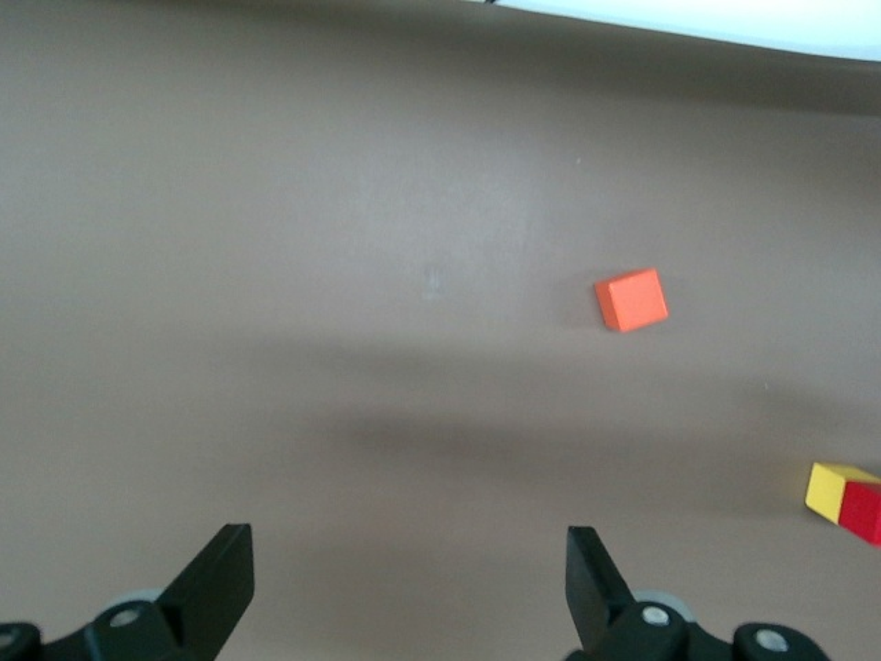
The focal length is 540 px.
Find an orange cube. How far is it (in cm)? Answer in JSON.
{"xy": [631, 296], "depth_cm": 51.5}
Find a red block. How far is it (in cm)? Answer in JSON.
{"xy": [861, 506], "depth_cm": 52.6}
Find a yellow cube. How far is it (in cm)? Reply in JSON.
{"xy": [828, 482], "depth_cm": 56.8}
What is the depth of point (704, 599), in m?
0.607
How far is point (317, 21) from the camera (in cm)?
52.5
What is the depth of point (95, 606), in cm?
59.2
